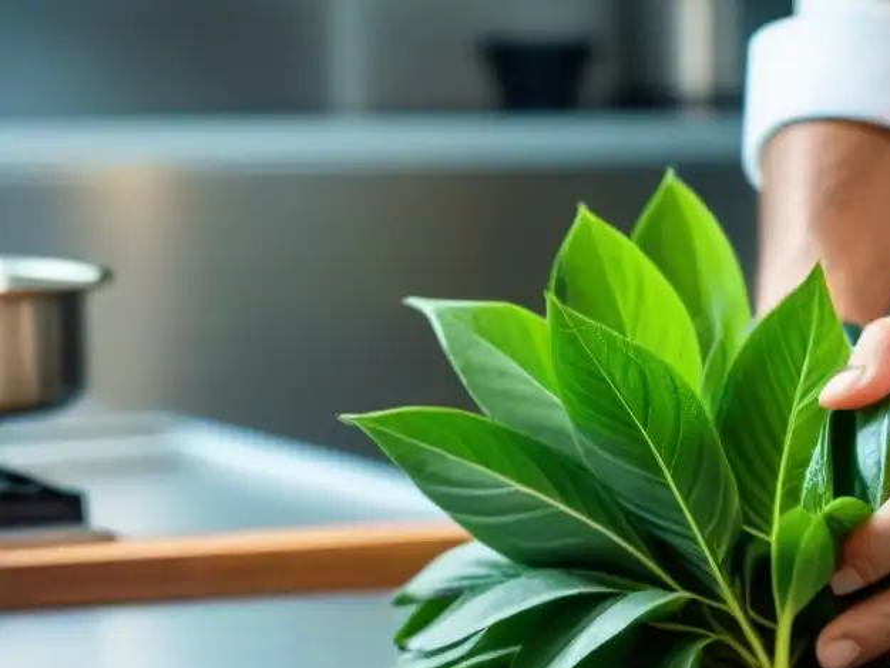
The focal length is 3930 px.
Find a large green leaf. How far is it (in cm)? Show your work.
Location: (509, 489)
Edges: (358, 416), (661, 570)
Apparent span = √((661 - 358)² + (570 - 416)²) = 340 px
Real span ≈ 11.6 cm
Depth = focal length · real span / apparent span = 3930 · 11.6 / 340 = 134.1 cm
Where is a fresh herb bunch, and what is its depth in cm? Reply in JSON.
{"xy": [634, 482], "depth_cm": 132.4}
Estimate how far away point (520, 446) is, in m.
1.343
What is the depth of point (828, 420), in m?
1.356
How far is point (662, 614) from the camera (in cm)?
132.9
